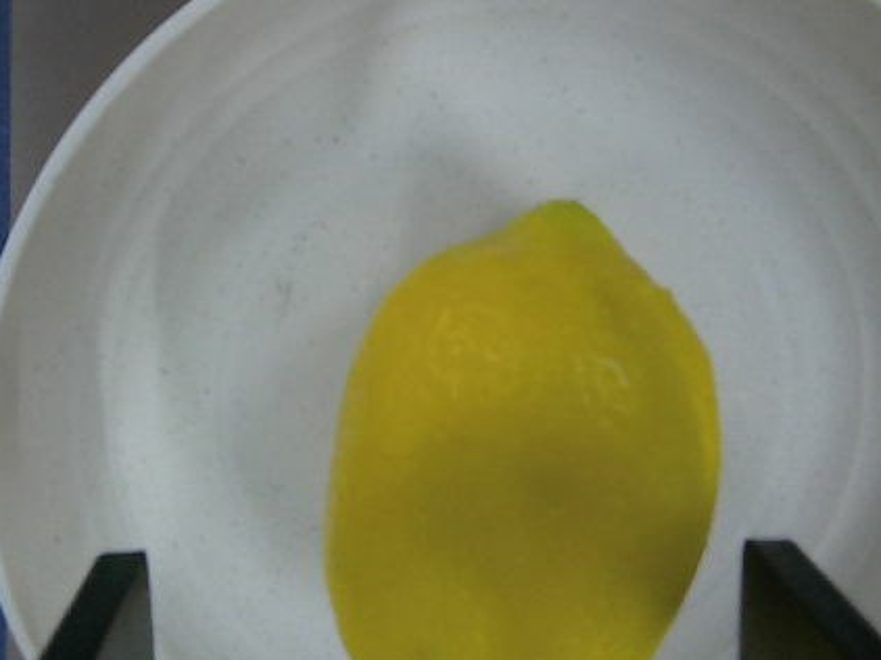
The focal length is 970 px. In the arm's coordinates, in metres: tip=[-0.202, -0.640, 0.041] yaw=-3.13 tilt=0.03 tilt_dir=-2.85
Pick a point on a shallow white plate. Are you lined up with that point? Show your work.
Shallow white plate: at (218, 239)
Spot straight below the gripper: (438, 566)
Gap right in the image ≈ -0.037 m
Gap up in the image ≈ 0.051 m
Image right, in the arm's axes = (cos(yaw), sin(yaw)) = (cos(-3.13), sin(-3.13)) = (-1.000, -0.012)
Image up, in the arm's axes = (-sin(yaw), cos(yaw)) = (0.012, -1.000)
Move = gap right × image right + gap up × image up = -0.037 × (-1.000, -0.012) + 0.051 × (0.012, -1.000) = (0.038, -0.051) m
Target = tip + move = (-0.202, -0.640) + (0.038, -0.051) = (-0.164, -0.691) m
Distance to move = √(0.038² + (-0.051)²) = 0.064 m
Lined up (within 0.02 m)? 0.064 ≥ 0.02, so no
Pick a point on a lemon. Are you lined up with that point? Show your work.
Lemon: at (527, 466)
Spot straight below the gripper: (438, 566)
Gap right in the image ≈ 0.011 m
Gap up in the image ≈ 0.025 m
Image right, in the arm's axes = (cos(yaw), sin(yaw)) = (cos(-3.13), sin(-3.13)) = (-1.000, -0.012)
Image up, in the arm's axes = (-sin(yaw), cos(yaw)) = (0.012, -1.000)
Move = gap right × image right + gap up × image up = 0.011 × (-1.000, -0.012) + 0.025 × (0.012, -1.000) = (-0.011, -0.025) m
Target = tip + move = (-0.202, -0.640) + (-0.011, -0.025) = (-0.213, -0.665) m
Distance to move = √((-0.011)² + (-0.025)²) = 0.027 m
Lined up (within 0.02 m)? 0.027 ≥ 0.02, so no
